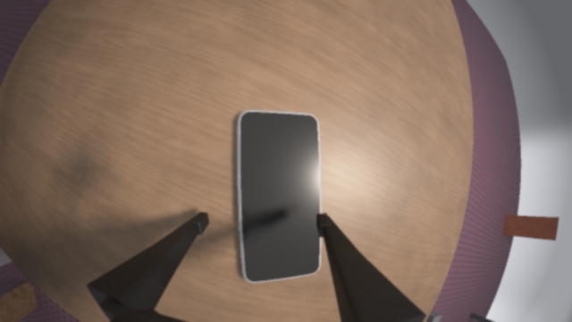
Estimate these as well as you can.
**Question:** Given the gripper's current pointing direction, how far ahead of the fingertips is the phone?
**Answer:** 2.4 centimeters

**Question:** Can you see if the phone is left of the fingertips? True or false?
**Answer:** False

**Question:** Where is the surface at [103, 117] left-right relative to the gripper fingers, and how far?
**Answer:** Left: 14.2 centimeters

**Question:** Is the surface at [144, 153] to your left, gripper-wise? True or false?
**Answer:** True

**Question:** Camera distance of the surface at [103, 117]?
**Answer:** 12.9 centimeters

**Question:** gripper to the surface at [339, 46]: go left or go right?
**Answer:** Right

**Question:** How far in the gripper's pointing direction does the surface at [339, 46] lie beyond the fingertips?
**Answer:** 9.6 centimeters

**Question:** Estimate how far from the lens the surface at [144, 153] is.
**Answer:** 14.0 centimeters

